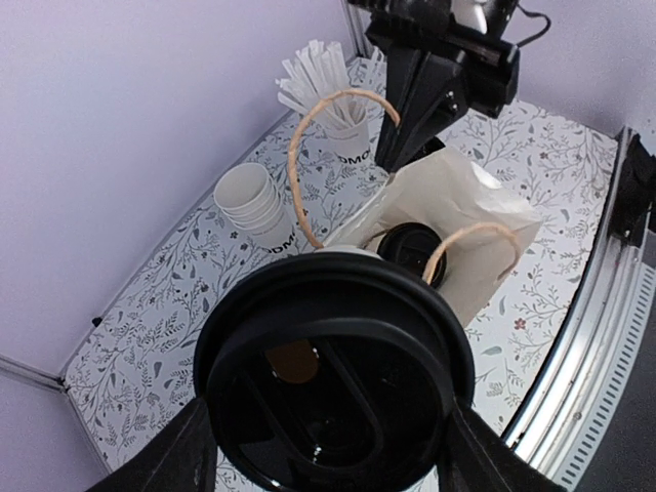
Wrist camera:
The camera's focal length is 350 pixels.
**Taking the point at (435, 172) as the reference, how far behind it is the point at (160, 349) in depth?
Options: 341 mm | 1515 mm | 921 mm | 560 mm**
341 mm

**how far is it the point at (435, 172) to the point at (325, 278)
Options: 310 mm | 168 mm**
168 mm

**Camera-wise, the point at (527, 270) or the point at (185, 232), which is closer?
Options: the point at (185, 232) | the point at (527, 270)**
the point at (527, 270)

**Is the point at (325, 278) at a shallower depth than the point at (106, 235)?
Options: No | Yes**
Yes

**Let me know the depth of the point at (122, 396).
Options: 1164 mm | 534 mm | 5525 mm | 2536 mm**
534 mm

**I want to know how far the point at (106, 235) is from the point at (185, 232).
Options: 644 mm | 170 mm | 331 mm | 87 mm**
170 mm

